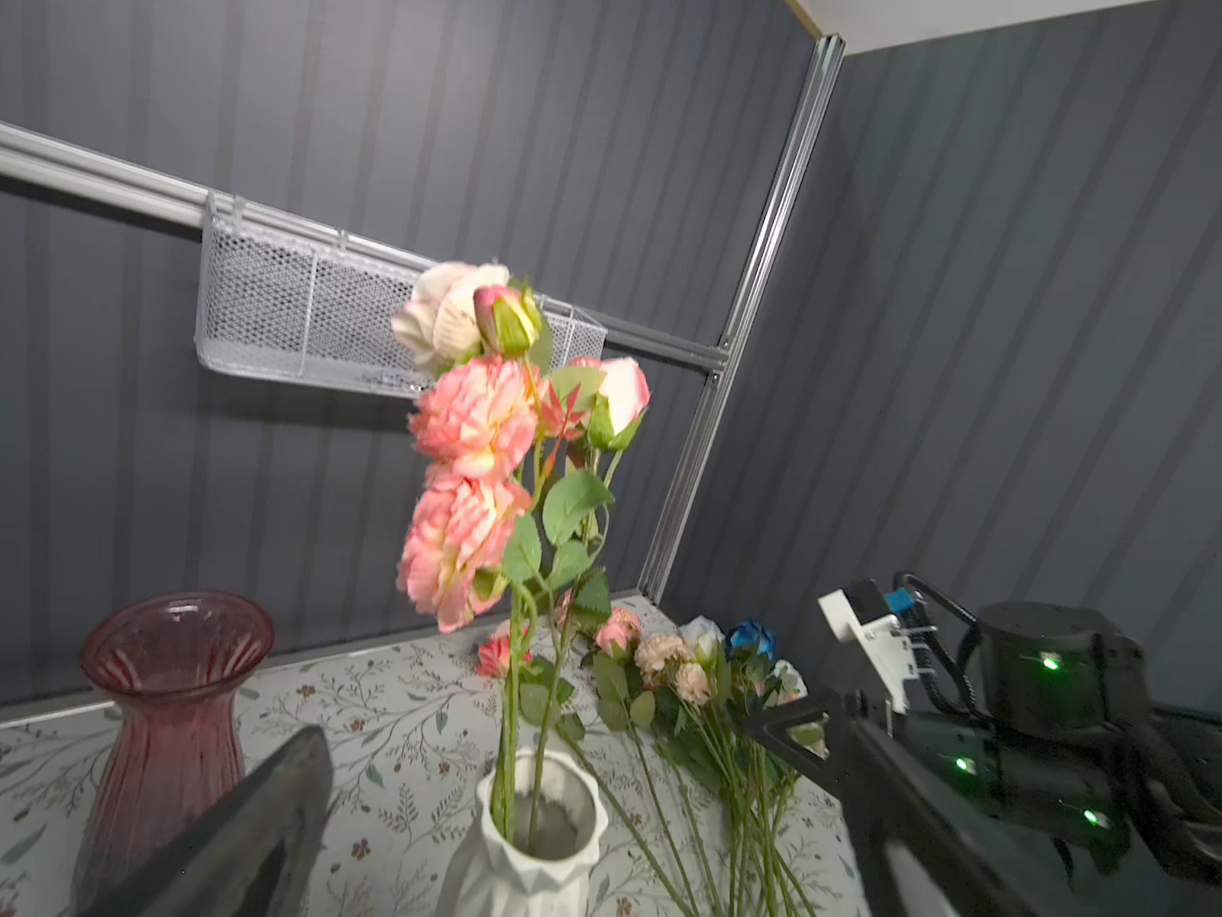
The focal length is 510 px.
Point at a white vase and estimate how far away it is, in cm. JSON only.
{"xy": [499, 883], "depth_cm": 25.1}
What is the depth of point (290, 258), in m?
0.461
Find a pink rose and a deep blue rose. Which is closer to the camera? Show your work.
Pink rose: pixel (469, 510), depth ≈ 23.0 cm
Deep blue rose: pixel (748, 635), depth ≈ 70.9 cm
Depths: 23.0 < 70.9
Closer: pink rose
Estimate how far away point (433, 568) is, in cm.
23.2
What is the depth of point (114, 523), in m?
0.499
